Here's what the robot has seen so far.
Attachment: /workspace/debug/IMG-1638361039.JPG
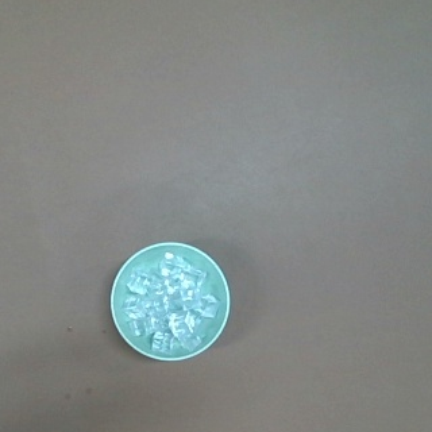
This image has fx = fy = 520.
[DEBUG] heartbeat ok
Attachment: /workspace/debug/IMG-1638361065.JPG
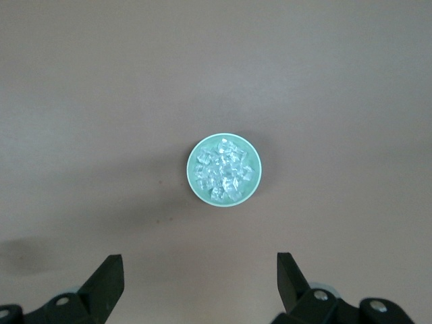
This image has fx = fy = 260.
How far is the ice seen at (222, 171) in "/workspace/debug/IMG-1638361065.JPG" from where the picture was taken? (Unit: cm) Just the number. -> 48.7
